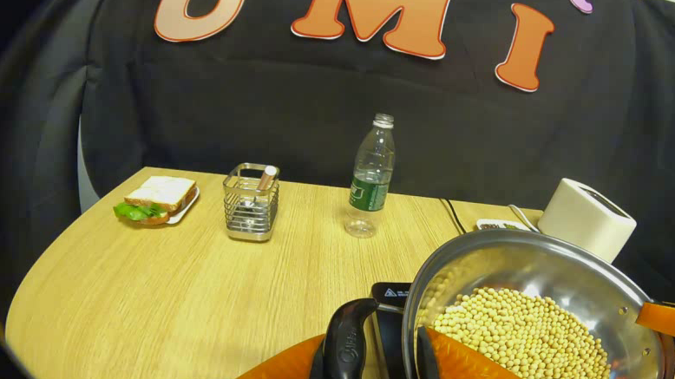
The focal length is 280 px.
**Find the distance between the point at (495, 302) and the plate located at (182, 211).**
49.8 centimeters.

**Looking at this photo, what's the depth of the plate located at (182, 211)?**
44.7 centimeters.

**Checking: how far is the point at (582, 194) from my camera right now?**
41.6 centimeters.

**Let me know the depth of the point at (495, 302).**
20.7 centimeters.

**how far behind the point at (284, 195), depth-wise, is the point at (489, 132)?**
8.8 centimeters.

